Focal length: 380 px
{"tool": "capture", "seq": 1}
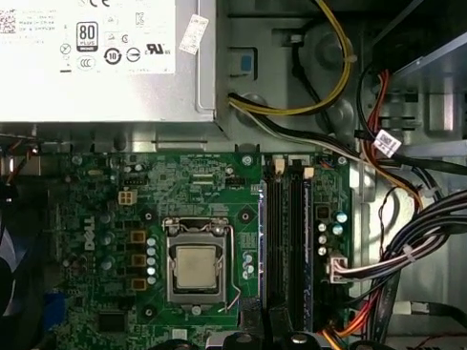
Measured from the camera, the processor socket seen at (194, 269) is 289 mm away.
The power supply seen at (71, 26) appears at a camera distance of 150 mm.
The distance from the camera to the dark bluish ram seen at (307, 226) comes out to 280 mm.
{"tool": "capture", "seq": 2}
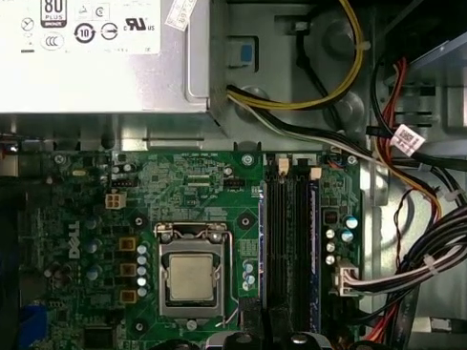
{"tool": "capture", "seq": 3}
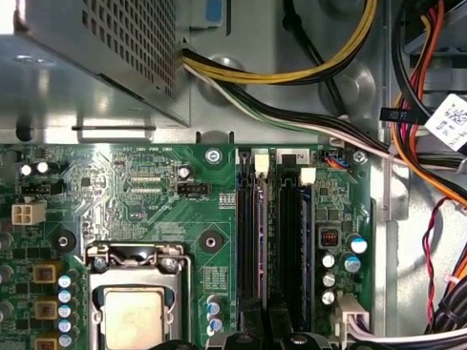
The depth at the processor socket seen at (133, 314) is 188 mm.
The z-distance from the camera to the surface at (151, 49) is 119 mm.
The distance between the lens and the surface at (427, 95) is 190 mm.
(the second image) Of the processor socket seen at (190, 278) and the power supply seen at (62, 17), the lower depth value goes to the power supply.
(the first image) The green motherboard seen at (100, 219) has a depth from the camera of 289 mm.
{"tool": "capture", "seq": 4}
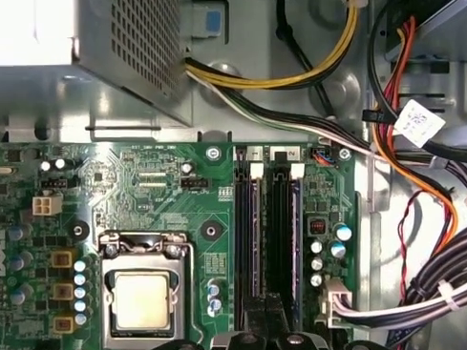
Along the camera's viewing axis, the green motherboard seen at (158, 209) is 213 mm out.
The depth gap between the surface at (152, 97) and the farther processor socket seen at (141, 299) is 80 mm.
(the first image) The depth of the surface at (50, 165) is 284 mm.
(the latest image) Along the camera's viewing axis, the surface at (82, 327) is 216 mm out.
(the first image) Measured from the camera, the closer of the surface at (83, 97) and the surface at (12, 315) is the surface at (83, 97).
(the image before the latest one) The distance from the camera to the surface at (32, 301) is 195 mm.
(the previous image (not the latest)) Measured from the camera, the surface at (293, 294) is 175 mm away.
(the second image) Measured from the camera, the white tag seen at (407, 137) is 181 mm away.
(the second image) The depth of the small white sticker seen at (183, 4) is 122 mm.
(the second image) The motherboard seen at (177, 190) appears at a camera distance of 267 mm.
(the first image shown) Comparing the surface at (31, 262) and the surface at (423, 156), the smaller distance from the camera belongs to the surface at (423, 156).
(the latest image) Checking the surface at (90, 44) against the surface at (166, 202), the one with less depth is the surface at (90, 44).
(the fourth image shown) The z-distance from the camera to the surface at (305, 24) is 216 mm.
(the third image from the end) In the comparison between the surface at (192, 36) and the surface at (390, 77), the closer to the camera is the surface at (192, 36).
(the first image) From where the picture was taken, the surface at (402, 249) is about 233 mm away.
